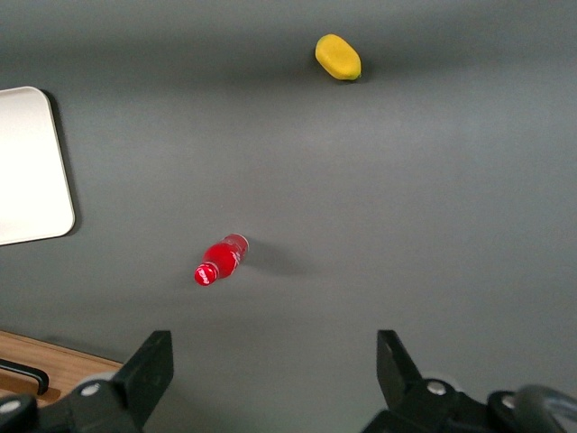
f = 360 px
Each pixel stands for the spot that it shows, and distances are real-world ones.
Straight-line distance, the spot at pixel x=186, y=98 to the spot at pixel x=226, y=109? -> It comes to 6.9 centimetres.
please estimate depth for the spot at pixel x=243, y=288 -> Close to 63.5 centimetres.
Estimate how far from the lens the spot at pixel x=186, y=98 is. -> 59.4 centimetres, roughly.
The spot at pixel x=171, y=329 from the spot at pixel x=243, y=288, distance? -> 15.7 centimetres or so.
